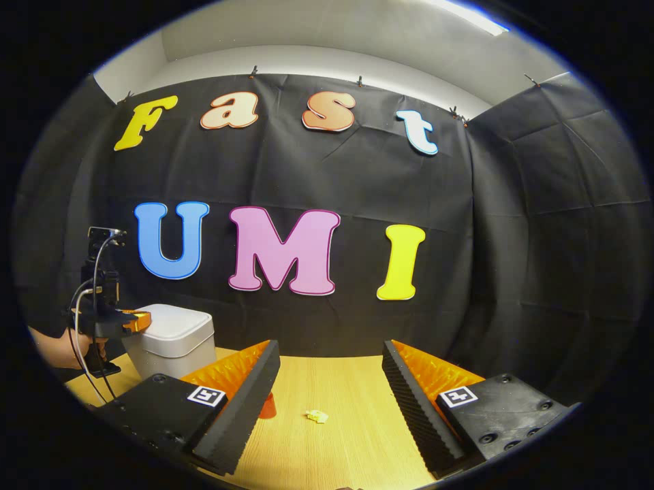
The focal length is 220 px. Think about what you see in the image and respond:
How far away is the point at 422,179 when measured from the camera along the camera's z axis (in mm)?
757

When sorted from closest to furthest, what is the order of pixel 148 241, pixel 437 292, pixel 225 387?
1. pixel 225 387
2. pixel 148 241
3. pixel 437 292

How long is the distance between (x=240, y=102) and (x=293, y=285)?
84.7 cm

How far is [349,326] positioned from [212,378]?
675mm

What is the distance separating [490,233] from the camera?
71.5 centimetres

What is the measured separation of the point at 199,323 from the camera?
0.376m

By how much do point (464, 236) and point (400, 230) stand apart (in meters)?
0.336

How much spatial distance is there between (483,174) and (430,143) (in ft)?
1.028

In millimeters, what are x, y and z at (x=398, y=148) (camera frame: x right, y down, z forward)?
(281, -433, 751)

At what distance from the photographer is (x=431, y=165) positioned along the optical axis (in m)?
0.778

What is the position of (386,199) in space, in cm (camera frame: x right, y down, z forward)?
(20.4, -17.9, 71.0)

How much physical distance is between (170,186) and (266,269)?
48.9 cm

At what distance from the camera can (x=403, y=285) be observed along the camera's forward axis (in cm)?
71.0

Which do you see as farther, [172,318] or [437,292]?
[437,292]

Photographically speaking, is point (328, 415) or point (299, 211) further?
point (299, 211)

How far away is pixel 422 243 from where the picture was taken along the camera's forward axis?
2.399 feet

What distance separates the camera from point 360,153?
71.6cm

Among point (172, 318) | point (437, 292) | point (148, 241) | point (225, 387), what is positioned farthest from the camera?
point (437, 292)

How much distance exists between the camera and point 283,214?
0.644 metres

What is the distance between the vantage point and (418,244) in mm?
726

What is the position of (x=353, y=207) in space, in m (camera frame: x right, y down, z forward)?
(0.086, -0.138, 0.685)

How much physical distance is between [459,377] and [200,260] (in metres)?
0.710

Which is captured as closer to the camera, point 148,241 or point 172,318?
point 172,318
